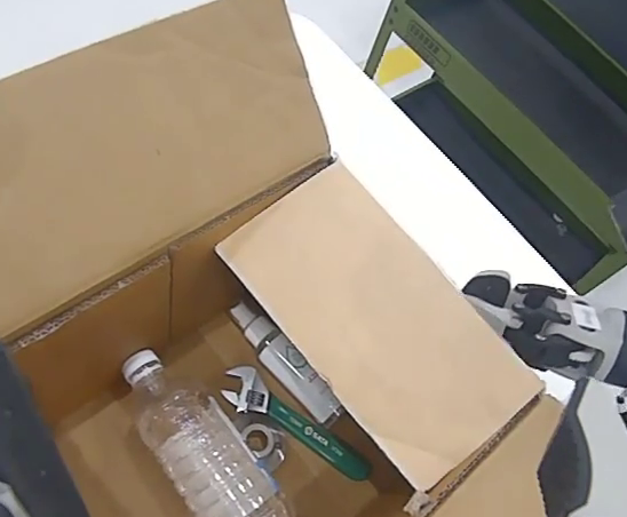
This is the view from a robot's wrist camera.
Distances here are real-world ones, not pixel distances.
Input: What distance separates the spot at (354,443) from the spot at (172,183)?
Output: The distance separating the spot at (354,443) and the spot at (172,183) is roughly 265 mm.
Input: How far does the camera sit from the green-handled wrench at pixel (296,430)?
Output: From the lens, the green-handled wrench at pixel (296,430) is about 466 mm away.
Input: Quick one: depth of the spot at (302,471)?
Output: The picture puts the spot at (302,471) at a depth of 461 mm.
